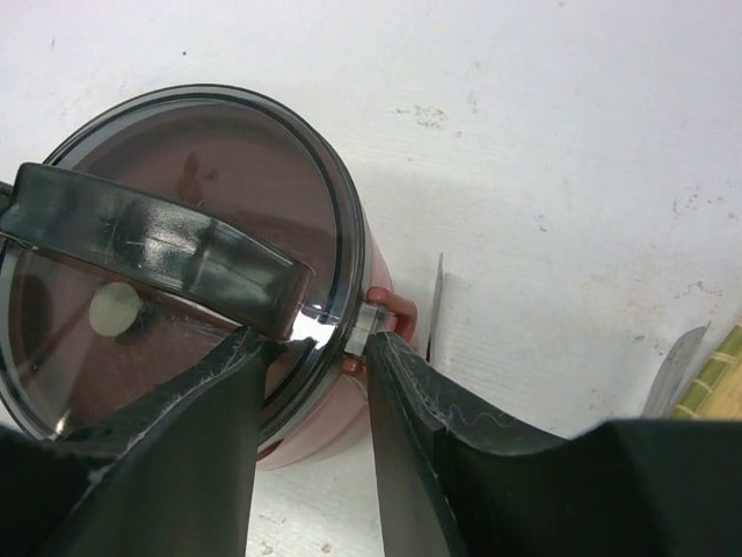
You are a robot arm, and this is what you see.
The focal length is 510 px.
**Is the gripper pointing at the lid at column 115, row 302 tightly enough, meaning within 1 inch? Yes or no?**
No.

**Can you tell how far the lid is from the camera?**
7 inches.

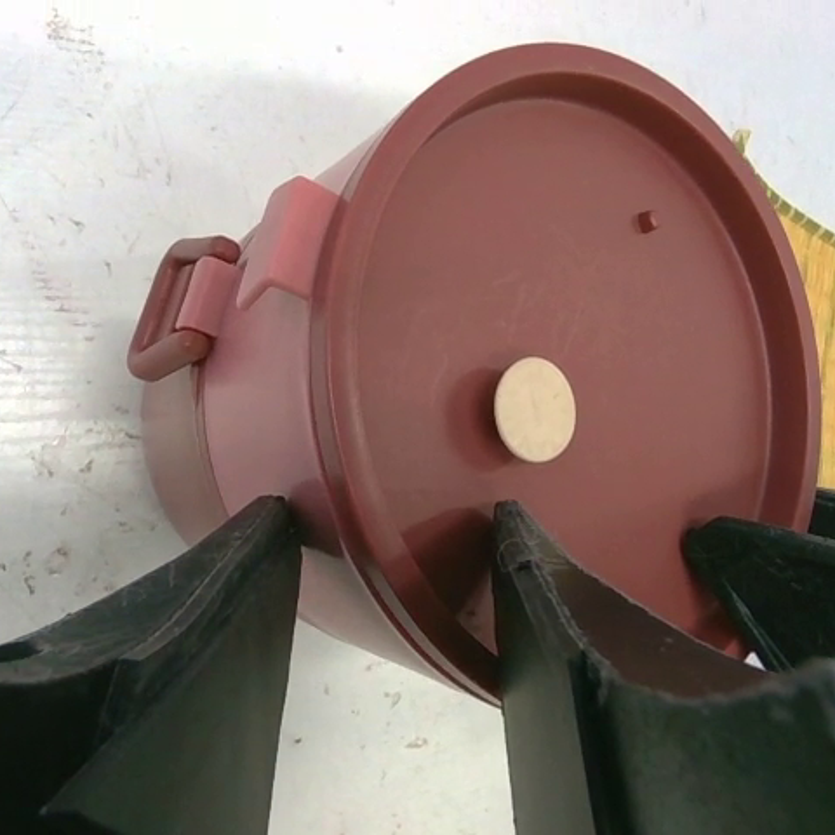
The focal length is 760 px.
**Is the gripper pointing at the lid tightly enough, meaning within 0.63 inches? Yes or no?**
No.

**Can you tell how far the lid is from the camera?**
6 inches.

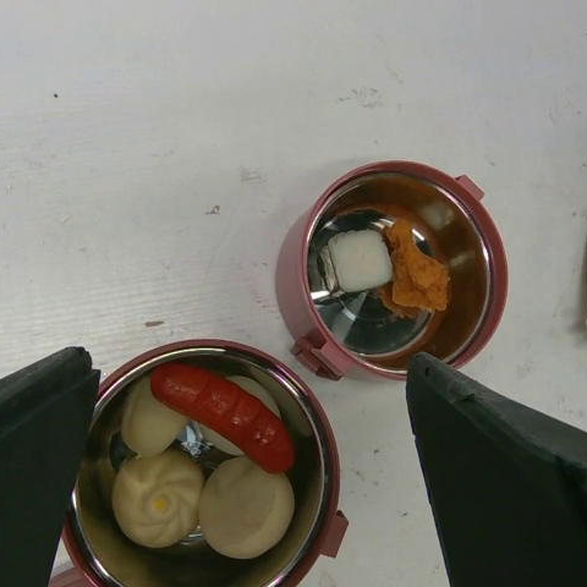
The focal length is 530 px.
**Can you tell how far the red sausage is from the camera?**
11 inches.

